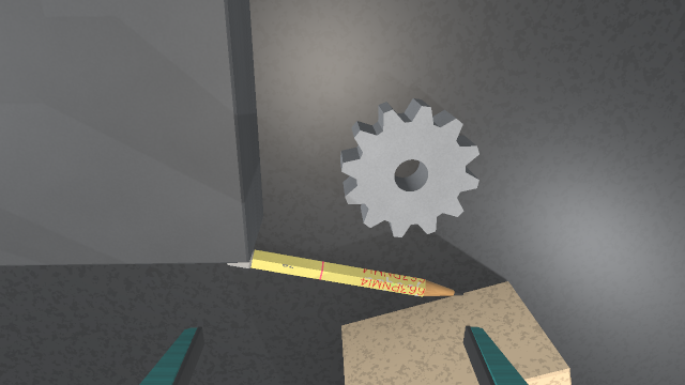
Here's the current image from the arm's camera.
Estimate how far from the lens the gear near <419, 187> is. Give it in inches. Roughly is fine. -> around 7 inches
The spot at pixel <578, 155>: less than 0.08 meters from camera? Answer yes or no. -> no
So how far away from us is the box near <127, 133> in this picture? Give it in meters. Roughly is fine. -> around 0.13 meters
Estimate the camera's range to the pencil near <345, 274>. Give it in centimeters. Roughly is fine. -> around 19 centimeters
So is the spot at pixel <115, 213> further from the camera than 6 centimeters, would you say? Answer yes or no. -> yes
